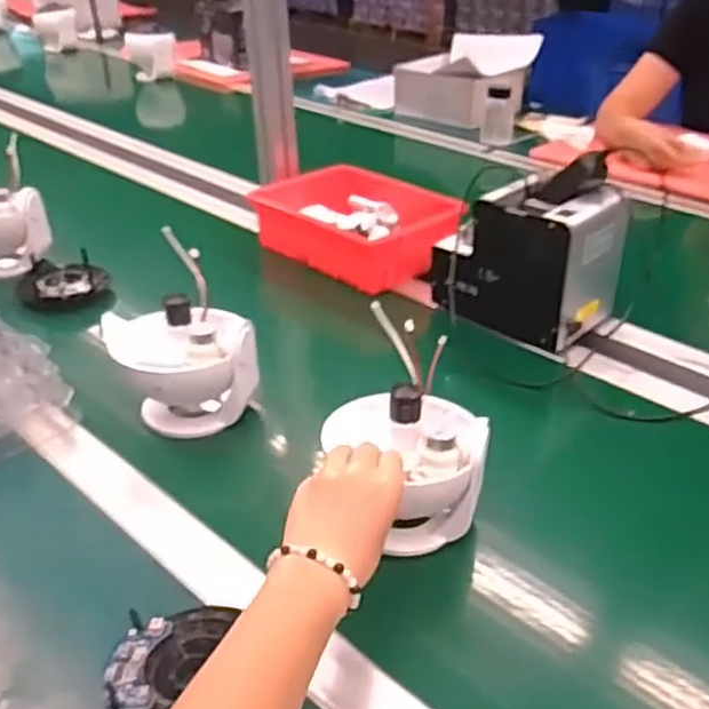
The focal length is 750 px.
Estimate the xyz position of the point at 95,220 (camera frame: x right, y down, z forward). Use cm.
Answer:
(-35.6, -18.3, 109.4)

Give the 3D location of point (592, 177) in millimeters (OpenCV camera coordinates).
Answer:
(244, -180, 767)

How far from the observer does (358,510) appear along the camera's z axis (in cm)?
44.2

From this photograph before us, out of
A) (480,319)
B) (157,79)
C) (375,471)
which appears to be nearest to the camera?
(375,471)

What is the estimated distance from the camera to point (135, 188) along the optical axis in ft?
3.609

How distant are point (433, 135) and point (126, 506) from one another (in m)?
1.225

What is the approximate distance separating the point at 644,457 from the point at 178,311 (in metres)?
0.640

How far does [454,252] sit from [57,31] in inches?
78.98

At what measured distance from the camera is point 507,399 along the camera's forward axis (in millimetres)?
910

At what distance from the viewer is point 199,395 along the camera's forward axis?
2.154 feet

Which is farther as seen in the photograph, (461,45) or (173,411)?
(461,45)

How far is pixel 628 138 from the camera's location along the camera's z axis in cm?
132.6

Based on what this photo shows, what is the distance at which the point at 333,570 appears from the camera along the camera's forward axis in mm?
412

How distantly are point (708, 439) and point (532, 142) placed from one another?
80.9 cm

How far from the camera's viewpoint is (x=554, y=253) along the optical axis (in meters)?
0.741

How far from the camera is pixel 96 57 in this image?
252.8 cm

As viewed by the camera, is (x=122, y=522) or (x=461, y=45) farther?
(x=461, y=45)

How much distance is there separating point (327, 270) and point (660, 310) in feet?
3.165

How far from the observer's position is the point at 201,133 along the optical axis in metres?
2.131

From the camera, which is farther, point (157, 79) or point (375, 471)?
point (157, 79)

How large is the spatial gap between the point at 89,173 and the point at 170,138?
1.111 meters

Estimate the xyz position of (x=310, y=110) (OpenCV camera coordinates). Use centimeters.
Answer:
(-9.5, -54.7, 176.1)

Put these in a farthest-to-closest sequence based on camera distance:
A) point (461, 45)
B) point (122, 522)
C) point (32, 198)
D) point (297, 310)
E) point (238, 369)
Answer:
point (461, 45) > point (297, 310) > point (32, 198) > point (238, 369) > point (122, 522)
